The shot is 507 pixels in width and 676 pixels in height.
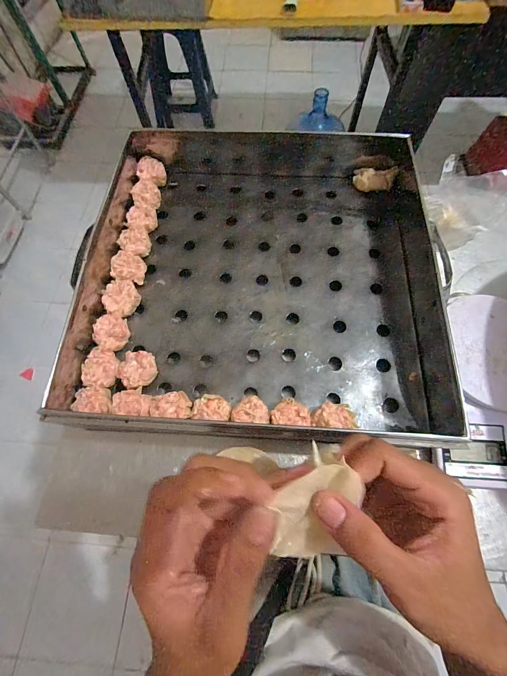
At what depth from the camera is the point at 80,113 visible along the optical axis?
1769 mm

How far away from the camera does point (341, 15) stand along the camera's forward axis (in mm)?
834

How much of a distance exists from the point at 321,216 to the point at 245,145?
0.592ft

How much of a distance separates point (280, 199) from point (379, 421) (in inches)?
13.18

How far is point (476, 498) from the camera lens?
0.31 meters

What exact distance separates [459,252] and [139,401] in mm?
480

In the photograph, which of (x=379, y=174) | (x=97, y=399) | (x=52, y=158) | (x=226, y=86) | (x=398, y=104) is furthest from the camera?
(x=226, y=86)

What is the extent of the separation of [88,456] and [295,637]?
0.34 meters

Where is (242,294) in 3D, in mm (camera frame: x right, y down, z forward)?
(-14, -57, 379)

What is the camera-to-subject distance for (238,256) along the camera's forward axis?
0.40m

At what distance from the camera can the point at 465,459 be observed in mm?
305

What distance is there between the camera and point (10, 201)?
141.1 centimetres

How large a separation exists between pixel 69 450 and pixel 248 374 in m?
0.22

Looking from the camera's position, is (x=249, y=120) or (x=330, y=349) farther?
(x=249, y=120)

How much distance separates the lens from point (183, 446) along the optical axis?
32.8 centimetres

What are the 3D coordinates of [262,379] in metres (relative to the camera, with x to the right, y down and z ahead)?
(0.011, 0.049, 0.337)

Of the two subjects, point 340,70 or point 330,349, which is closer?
point 330,349

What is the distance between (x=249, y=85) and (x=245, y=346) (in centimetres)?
247.0

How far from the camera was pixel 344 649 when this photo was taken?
0.36 metres

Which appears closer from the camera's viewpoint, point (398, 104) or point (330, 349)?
point (330, 349)

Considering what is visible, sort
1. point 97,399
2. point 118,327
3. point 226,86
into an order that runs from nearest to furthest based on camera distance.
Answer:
point 97,399, point 118,327, point 226,86

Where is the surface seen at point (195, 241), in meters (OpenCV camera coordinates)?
(-0.083, -0.137, 0.411)

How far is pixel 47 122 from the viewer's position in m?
1.60
